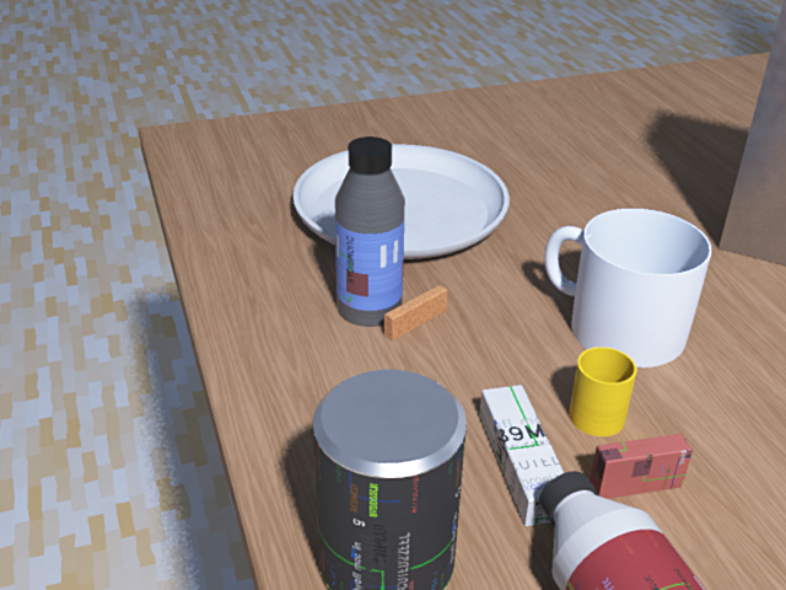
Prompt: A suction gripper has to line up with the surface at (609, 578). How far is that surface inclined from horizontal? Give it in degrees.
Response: 39°

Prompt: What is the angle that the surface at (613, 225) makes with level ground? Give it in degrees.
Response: 90°

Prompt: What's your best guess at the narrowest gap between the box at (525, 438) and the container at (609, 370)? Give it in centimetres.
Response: 3.0 cm

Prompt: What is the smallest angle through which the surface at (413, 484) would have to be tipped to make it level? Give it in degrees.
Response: 90°

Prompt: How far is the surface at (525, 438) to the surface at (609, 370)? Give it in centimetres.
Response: 8.5 cm

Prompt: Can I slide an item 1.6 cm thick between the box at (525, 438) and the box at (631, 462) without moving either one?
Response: Yes

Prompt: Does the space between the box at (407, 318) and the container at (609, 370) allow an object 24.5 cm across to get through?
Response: No

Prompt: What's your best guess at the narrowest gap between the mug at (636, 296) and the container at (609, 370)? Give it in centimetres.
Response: 4.0 cm

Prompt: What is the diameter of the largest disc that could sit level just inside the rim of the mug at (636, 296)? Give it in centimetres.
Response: 8.4 cm

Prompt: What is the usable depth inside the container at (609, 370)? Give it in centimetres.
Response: 4.1 cm

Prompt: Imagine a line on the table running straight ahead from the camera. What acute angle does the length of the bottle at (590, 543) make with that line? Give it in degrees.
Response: 21°

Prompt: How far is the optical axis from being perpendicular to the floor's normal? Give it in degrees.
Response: 36°

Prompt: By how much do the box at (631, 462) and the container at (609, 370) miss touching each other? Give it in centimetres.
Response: 3.6 cm

